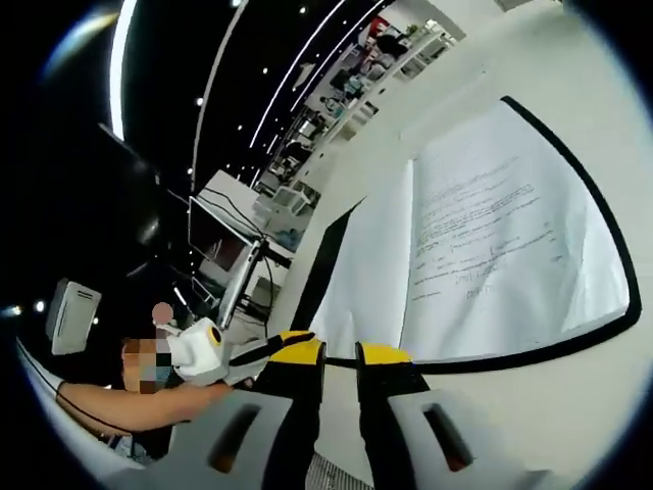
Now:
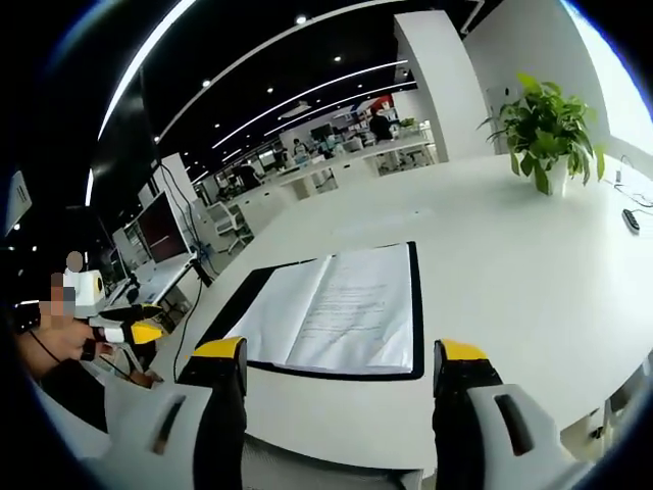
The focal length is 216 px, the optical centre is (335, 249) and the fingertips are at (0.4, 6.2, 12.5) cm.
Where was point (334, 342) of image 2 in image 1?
[478, 292]
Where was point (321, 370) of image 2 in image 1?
[469, 359]
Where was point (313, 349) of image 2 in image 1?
[443, 319]
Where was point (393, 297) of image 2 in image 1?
[539, 171]
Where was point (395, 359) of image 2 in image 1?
[608, 296]
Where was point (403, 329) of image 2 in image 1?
[592, 223]
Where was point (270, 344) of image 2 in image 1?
[368, 325]
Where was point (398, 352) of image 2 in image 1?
[606, 278]
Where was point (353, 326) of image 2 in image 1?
[501, 246]
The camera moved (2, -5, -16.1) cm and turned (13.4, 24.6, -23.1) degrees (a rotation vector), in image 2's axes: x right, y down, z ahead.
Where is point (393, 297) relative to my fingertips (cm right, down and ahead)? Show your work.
Match in image 1: (539, 171)
Lens distortion: too large to triangulate
Depth by eye ≈ 33.6 cm
Right of the camera ≈ 9.4 cm
Down from the camera ≈ 7.8 cm
From the fingertips = (right, down, depth) - fingertips = (9.4, 7.8, 33.6) - (0.4, 6.2, 12.5) = (9.0, 1.6, 21.1) cm
Between the fingers? no
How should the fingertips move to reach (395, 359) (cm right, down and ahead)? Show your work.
Match in image 1: (608, 296)
Lens distortion: too large to triangulate
Depth by eye ≈ 23.3 cm
Right of the camera ≈ 7.4 cm
Down from the camera ≈ 13.4 cm
From the fingertips = (right, down, depth) - fingertips = (7.4, 13.4, 23.3) - (0.4, 6.2, 12.5) = (7.0, 7.2, 10.8) cm
Between the fingers? no
